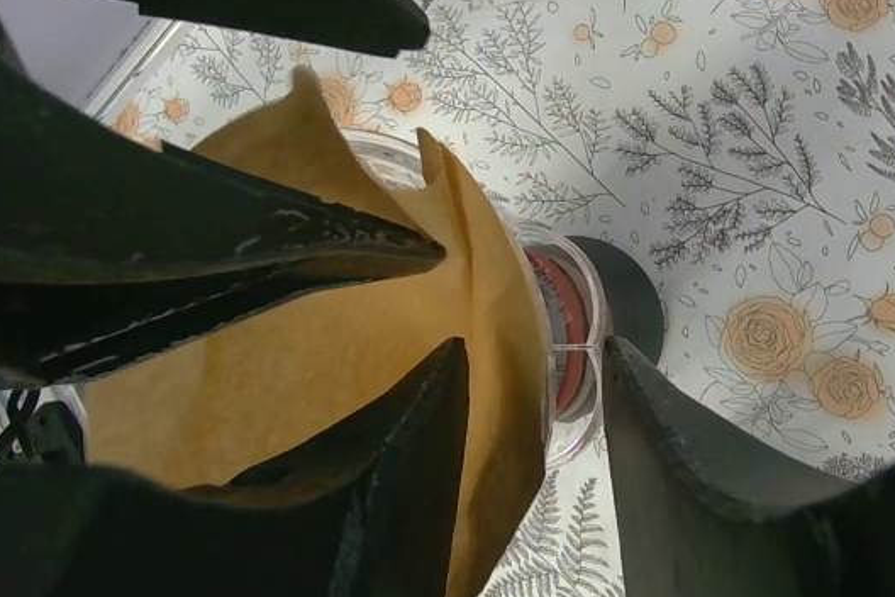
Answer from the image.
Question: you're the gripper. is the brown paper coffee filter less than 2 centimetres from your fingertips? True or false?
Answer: False

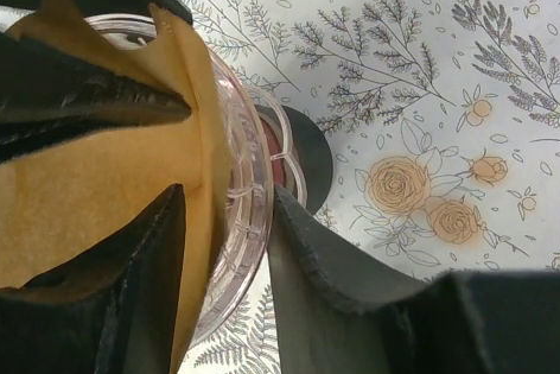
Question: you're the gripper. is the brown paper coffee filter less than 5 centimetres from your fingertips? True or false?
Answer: False

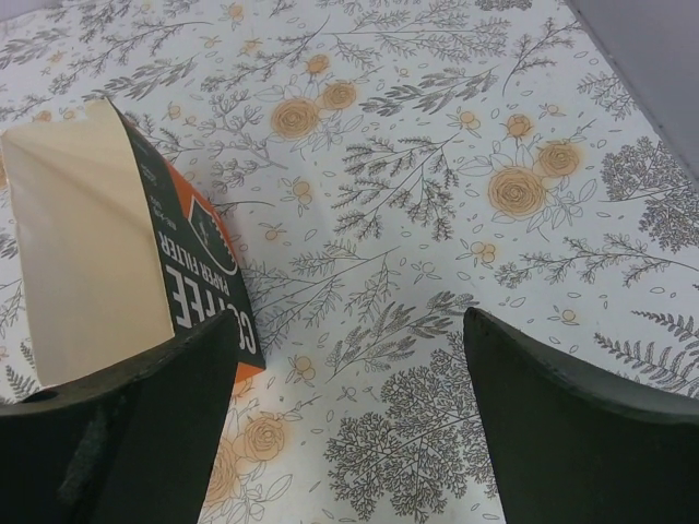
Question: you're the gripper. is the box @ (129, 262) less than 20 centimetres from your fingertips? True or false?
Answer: True

